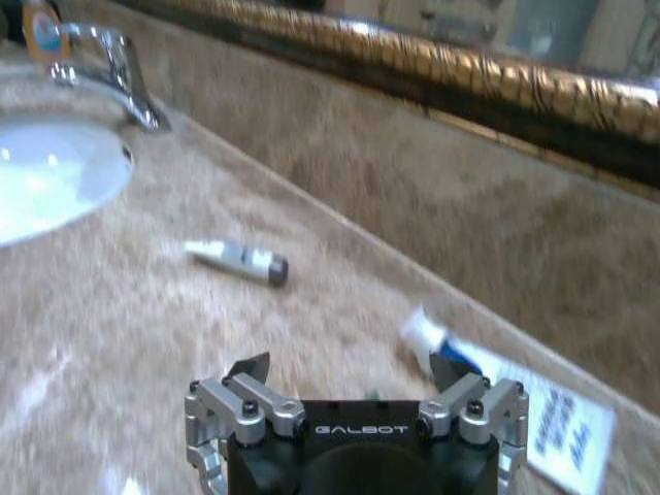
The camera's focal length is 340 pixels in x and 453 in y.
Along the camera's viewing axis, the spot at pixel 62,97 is 78.4 centimeters out.
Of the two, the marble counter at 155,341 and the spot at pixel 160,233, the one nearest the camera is the marble counter at 155,341.
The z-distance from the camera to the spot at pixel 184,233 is 40.8 centimeters.
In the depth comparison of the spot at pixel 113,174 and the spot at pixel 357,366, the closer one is the spot at pixel 357,366.
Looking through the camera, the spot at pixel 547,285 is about 29.7 centimeters away.
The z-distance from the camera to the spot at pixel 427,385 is 28.4 centimeters.
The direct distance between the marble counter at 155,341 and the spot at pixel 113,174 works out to 31.9 centimeters.
